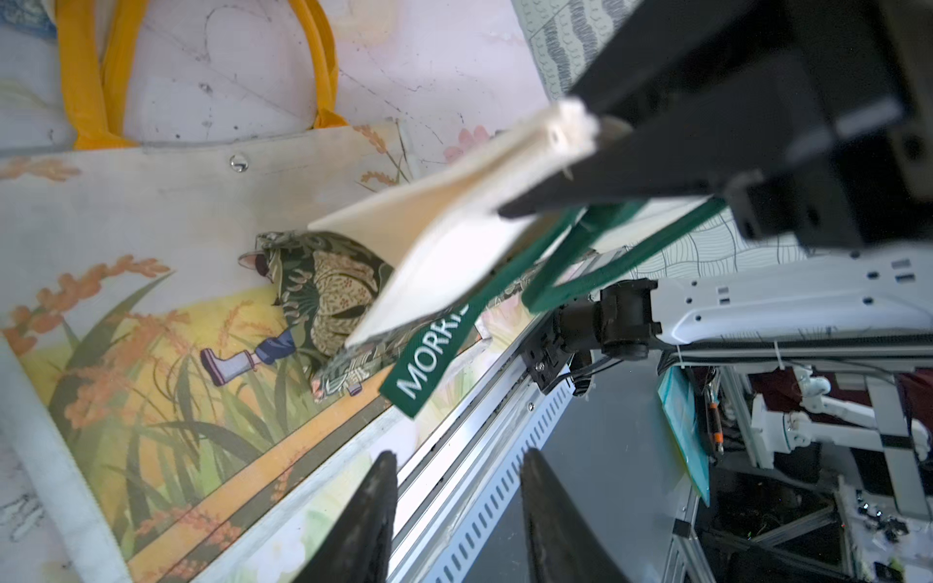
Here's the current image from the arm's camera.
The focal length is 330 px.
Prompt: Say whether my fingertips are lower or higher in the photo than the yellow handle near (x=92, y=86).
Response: lower

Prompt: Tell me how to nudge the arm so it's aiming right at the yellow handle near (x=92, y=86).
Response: 219 mm to the left, 98 mm up

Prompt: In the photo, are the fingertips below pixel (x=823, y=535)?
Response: no

